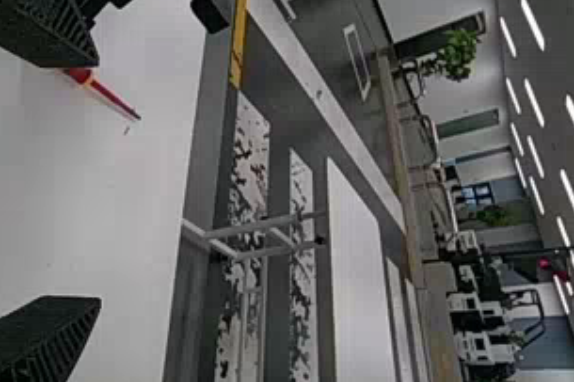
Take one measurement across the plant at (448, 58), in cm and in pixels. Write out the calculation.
Real span ≈ 86.3 cm
Opposite edges: (444, 76), (455, 31)
Apparent span = sqrt((455 - 444)^2 + (76 - 31)^2) = 46 px
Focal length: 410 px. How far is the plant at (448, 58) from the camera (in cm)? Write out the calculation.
Distance from the camera = focal length * real span / apparent span = 410 * 86.3 / 46 = 769.2 cm
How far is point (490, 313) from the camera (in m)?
8.155
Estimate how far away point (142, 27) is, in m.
0.689
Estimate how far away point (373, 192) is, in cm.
512.9
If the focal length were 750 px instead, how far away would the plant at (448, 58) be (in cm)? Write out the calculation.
Distance from the camera = focal length * real span / apparent span = 750 * 86.3 / 46 = 1407.1 cm
